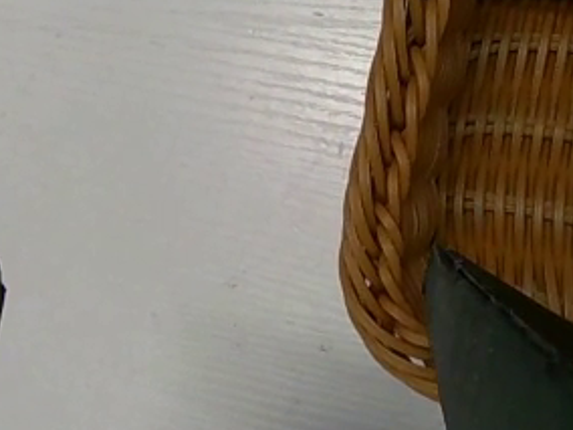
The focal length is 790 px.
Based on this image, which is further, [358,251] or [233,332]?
[233,332]

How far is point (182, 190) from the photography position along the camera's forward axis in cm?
29.2

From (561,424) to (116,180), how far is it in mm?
234

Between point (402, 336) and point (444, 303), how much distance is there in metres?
0.066

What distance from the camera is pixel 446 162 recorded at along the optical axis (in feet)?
0.837

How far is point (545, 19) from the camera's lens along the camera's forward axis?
25.0 cm

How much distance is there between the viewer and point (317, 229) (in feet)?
0.903

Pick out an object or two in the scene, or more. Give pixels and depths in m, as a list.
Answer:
- wicker tray (406, 85): 0.209 m

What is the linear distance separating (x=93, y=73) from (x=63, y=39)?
21mm

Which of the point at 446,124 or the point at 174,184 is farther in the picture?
the point at 174,184

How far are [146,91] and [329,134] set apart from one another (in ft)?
0.244

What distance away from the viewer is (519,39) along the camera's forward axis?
25.1 centimetres

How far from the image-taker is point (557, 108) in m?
0.247

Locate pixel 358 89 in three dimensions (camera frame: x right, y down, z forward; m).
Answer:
(0.024, -0.043, 0.272)

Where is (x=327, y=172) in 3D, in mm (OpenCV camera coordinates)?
(14, -15, 275)

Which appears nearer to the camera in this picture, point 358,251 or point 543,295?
point 358,251

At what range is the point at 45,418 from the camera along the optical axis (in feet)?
1.009

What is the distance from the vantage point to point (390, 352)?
205 millimetres
